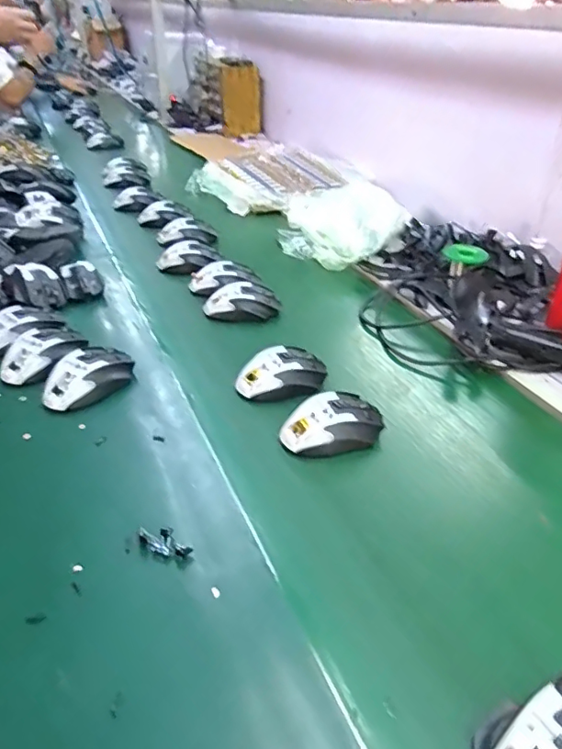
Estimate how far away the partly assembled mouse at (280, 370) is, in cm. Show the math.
Endpoints: (234, 385), (326, 367)
Actual span ≈ 11.7 cm
Apparent span = √((326 - 234)² + (385 - 367)²) = 94 px
Focal length ≈ 540 px
Depth = focal length · actual span / apparent span = 540 · 11.7 / 94 = 67.2 cm
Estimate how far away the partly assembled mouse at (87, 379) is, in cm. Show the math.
Endpoints: (41, 402), (131, 357)
Actual span ≈ 12.1 cm
Apparent span = √((131 - 41)² + (402 - 357)²) = 101 px
Depth = focal length · actual span / apparent span = 540 · 12.1 / 101 = 64.7 cm
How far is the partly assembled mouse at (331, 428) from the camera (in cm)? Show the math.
Endpoints: (278, 439), (382, 416)
Actual span ≈ 11.9 cm
Apparent span = √((382 - 278)² + (439 - 416)²) = 107 px
Depth = focal length · actual span / apparent span = 540 · 11.9 / 107 = 60.1 cm
